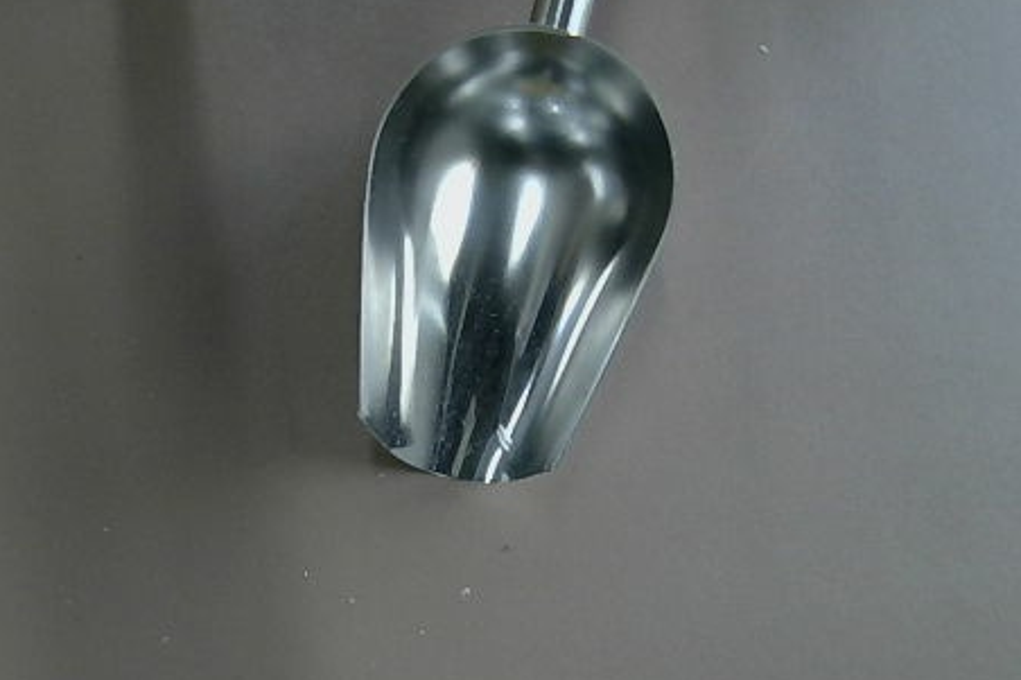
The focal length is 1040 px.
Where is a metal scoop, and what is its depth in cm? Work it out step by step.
Location: (518, 193)
Endpoints: (368, 183), (670, 194)
Apparent size = √((670 - 368)² + (194 - 183)²) = 302 px
Real size ≈ 9.5 cm
Distance from the camera = focal length · real size / apparent size = 1040 · 9.5 / 302 = 32.7 cm
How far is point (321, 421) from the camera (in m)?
0.368
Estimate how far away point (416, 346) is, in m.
0.344
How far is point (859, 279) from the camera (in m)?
0.367
